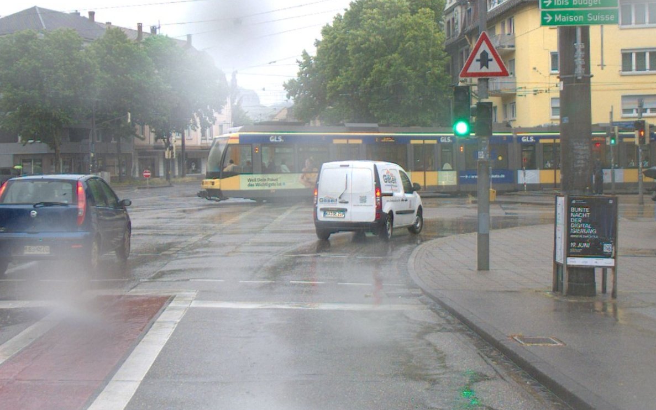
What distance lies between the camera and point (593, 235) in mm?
11721

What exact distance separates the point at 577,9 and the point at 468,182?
33121mm

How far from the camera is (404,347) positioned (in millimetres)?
8136

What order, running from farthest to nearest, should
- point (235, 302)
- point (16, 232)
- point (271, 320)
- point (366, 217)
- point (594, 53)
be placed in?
point (366, 217) → point (16, 232) → point (594, 53) → point (235, 302) → point (271, 320)

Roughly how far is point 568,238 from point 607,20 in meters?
2.72

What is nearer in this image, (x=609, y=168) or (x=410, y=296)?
(x=410, y=296)

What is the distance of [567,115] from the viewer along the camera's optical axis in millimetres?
11821

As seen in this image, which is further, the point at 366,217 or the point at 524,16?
the point at 366,217

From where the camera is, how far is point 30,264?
42.1 feet

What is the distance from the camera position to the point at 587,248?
11791mm

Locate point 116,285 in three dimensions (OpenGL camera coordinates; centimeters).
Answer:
(-302, -110, -1273)

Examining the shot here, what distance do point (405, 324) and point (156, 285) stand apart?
13.4 ft

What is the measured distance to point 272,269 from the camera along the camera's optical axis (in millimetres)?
14378

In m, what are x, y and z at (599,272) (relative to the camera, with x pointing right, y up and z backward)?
(3.57, -0.84, -11.88)

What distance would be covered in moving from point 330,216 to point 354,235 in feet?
2.19

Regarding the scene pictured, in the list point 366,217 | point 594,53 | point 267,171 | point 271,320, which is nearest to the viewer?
point 271,320

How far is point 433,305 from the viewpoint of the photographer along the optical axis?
1089 centimetres

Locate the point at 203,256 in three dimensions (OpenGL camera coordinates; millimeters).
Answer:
(-2287, -899, -16348)

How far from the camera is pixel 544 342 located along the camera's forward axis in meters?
8.07

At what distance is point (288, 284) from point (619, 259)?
4.51 m

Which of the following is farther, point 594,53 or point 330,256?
point 330,256

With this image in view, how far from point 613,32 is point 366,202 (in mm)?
9138

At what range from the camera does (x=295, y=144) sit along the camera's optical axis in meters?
39.9
